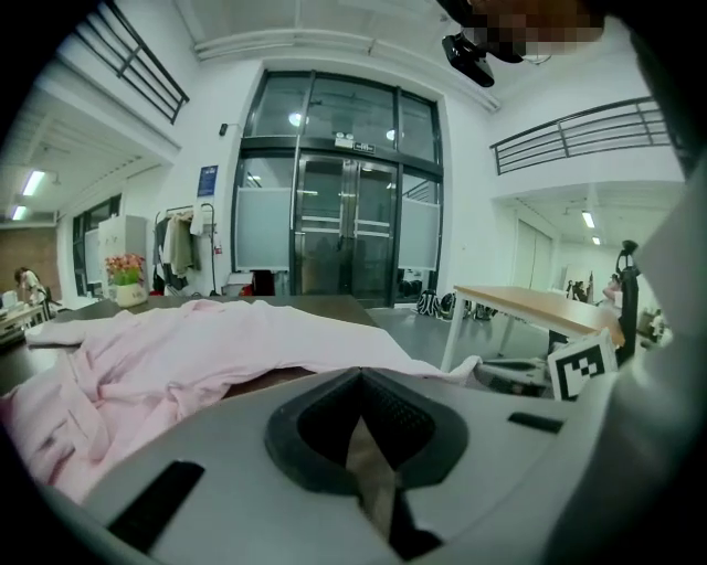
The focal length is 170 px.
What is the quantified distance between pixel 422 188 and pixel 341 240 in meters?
1.798

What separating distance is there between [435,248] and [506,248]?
1.895 meters

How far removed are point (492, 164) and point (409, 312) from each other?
360.8 centimetres

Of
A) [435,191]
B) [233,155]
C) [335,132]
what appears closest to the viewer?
[233,155]

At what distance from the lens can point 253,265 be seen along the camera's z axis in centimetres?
231.0

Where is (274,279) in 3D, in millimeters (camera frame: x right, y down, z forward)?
(-1277, -78, 2454)

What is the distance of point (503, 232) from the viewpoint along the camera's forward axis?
112.17 inches

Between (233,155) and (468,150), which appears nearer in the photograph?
(233,155)

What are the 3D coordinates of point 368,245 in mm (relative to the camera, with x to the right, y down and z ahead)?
(191, -622, 2595)

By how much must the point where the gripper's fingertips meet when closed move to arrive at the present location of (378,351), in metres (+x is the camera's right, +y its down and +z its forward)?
(0.031, 0.064, 0.170)

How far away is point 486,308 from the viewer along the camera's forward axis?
7.834 feet

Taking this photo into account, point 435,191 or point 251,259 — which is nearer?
point 251,259

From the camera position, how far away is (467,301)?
7.934 ft

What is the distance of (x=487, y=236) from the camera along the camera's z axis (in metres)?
2.762

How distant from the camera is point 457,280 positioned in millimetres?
2761

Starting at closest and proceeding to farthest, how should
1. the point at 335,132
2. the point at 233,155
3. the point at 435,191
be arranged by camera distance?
the point at 233,155, the point at 335,132, the point at 435,191

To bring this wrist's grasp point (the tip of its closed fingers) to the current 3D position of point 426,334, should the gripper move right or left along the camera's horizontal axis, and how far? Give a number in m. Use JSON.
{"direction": "right", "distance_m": 0.888}

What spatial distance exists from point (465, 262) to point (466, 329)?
52.24 inches

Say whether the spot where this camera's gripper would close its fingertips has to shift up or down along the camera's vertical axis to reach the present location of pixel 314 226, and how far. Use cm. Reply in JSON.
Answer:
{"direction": "up", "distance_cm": 91.6}

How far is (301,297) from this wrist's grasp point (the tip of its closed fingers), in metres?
0.551

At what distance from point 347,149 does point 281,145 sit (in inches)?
39.56

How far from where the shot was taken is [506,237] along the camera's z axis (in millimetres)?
2907

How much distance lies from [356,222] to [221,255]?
6.540 ft

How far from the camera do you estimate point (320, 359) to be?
0.829 feet

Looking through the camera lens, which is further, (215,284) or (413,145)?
(413,145)

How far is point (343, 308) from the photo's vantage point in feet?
1.747

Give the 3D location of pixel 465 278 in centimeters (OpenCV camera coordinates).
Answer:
(204.4, -11.5, 280.2)
